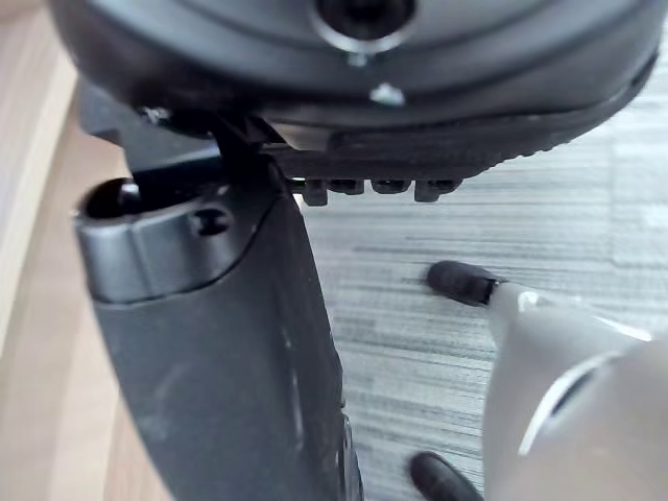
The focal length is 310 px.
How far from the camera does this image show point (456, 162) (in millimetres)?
71

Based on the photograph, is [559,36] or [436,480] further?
[436,480]

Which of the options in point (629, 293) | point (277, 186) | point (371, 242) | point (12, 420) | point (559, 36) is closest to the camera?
point (559, 36)

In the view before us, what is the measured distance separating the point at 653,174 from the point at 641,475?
587mm

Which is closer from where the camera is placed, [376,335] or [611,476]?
[611,476]

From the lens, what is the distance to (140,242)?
45mm

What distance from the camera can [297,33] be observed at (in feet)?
0.131

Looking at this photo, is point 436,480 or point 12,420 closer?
point 12,420

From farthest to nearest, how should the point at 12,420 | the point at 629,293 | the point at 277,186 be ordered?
the point at 629,293 → the point at 12,420 → the point at 277,186

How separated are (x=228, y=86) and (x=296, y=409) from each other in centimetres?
5.4

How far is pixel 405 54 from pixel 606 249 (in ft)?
2.105

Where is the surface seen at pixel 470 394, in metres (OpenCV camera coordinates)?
(0.230, 0.245, 0.562)

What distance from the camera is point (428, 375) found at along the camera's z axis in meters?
0.593

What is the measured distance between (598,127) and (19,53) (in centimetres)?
84.5

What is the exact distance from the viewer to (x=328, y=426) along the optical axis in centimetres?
6.8

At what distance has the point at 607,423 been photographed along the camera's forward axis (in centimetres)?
10.8

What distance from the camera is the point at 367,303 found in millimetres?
660

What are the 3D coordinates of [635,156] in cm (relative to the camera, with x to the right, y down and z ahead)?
(49.1, -16.7, 52.2)

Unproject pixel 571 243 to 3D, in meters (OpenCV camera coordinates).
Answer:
(0.393, -0.021, 0.538)

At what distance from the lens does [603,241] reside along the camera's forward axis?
52.2 centimetres

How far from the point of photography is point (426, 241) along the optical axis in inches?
24.88

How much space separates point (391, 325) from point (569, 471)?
0.526m

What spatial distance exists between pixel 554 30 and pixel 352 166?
0.145 feet
